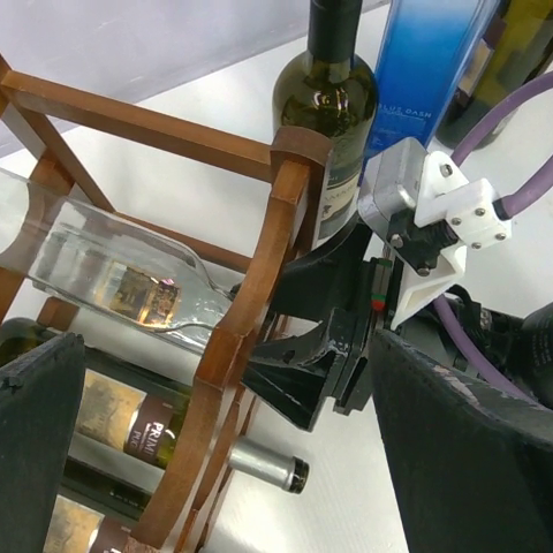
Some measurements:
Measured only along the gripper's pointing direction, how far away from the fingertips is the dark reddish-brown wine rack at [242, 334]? About 4.6 cm, forward only.
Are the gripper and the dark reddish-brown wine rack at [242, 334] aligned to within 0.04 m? No.
